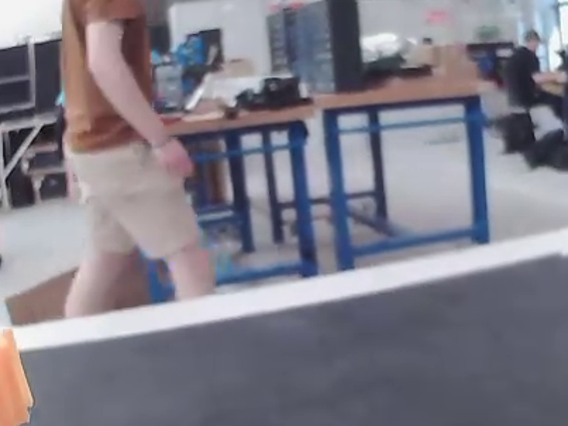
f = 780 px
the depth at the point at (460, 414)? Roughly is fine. approx. 27 inches
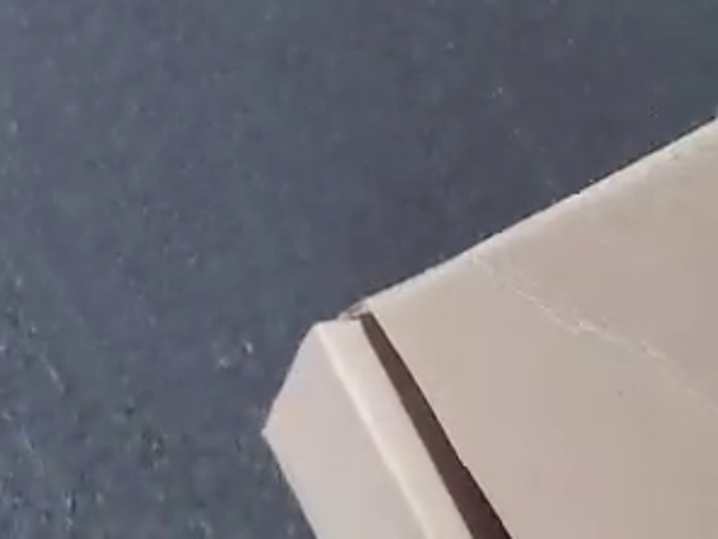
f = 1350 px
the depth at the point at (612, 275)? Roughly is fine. approx. 7 inches
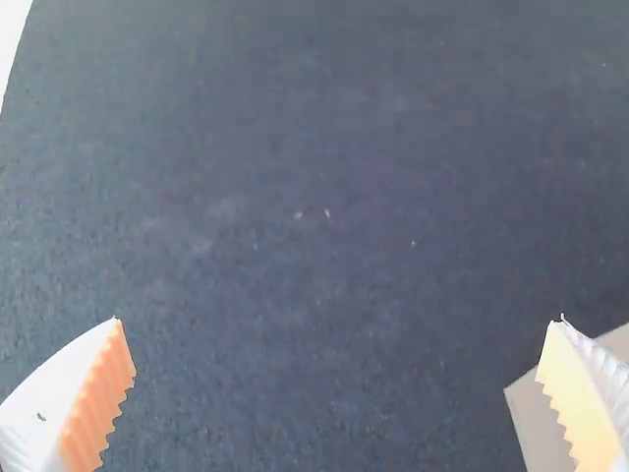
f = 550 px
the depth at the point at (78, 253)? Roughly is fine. approx. 15 inches
